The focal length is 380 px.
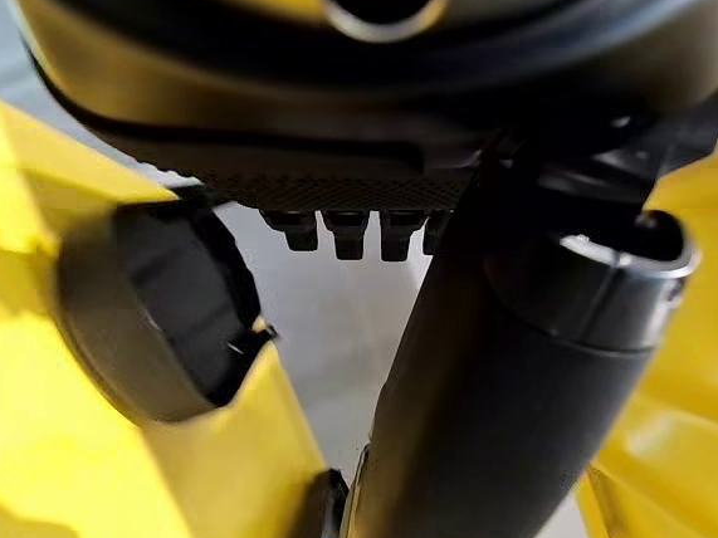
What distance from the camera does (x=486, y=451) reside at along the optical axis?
0.07 meters

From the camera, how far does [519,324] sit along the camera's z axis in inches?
2.31

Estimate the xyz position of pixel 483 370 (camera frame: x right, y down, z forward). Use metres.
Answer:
(0.021, 0.017, 0.062)

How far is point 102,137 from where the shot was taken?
2.29 inches

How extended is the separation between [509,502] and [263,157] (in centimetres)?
7.6

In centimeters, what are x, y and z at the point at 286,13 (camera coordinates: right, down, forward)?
(-0.8, -2.9, 4.5)

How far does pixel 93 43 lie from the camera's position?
4.5 centimetres

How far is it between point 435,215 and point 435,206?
0.075 ft

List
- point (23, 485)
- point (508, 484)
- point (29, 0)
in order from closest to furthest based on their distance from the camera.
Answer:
point (29, 0) < point (508, 484) < point (23, 485)

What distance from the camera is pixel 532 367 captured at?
0.06 meters

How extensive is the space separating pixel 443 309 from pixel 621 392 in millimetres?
33

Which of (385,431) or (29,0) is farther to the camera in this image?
(385,431)

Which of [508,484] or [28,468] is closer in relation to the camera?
[508,484]

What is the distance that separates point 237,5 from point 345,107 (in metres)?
0.02

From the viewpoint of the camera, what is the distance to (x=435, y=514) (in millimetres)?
75

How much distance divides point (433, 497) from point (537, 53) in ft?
0.25

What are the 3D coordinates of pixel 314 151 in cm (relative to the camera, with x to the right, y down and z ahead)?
(-0.7, -1.8, 5.9)

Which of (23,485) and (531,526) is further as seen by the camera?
(23,485)

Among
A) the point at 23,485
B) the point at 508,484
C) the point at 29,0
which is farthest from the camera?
the point at 23,485

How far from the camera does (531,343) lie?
2.31 inches

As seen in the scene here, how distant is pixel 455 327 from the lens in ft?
0.21

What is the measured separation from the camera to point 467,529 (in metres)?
0.07

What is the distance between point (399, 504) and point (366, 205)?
0.07 meters
